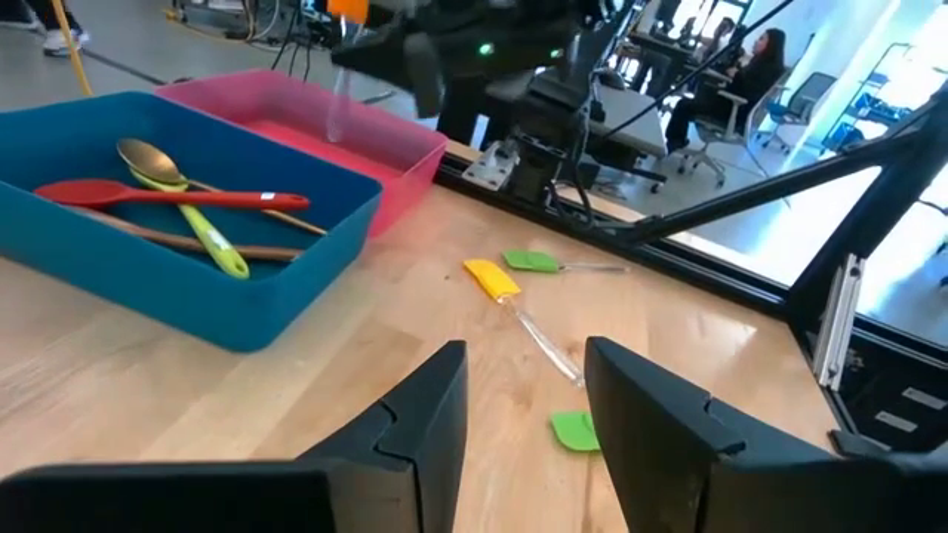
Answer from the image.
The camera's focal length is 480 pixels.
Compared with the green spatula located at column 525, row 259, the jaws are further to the left in the image.
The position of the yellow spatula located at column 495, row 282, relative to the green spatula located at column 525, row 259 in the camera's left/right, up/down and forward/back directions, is 3 centimetres left, 2 centimetres down and 6 centimetres back.
